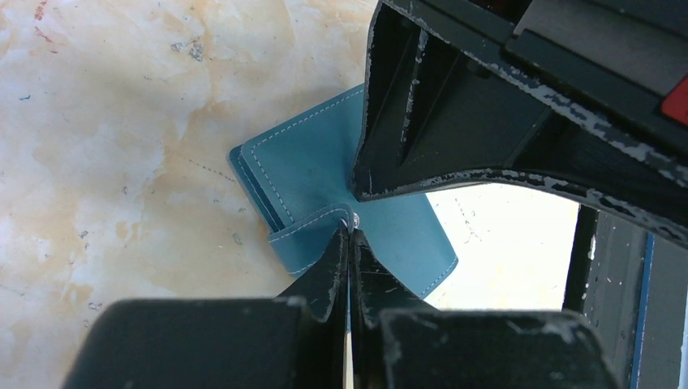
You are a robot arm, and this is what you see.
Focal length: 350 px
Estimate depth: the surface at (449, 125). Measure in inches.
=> About 4.2 inches
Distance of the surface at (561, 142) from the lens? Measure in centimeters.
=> About 7.6 centimeters
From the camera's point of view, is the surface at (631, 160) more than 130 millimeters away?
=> Nope
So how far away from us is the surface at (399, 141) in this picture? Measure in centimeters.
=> About 12.4 centimeters
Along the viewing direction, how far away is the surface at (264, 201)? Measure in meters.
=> About 0.153 meters
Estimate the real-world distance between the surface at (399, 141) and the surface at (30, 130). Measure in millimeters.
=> About 139 millimeters
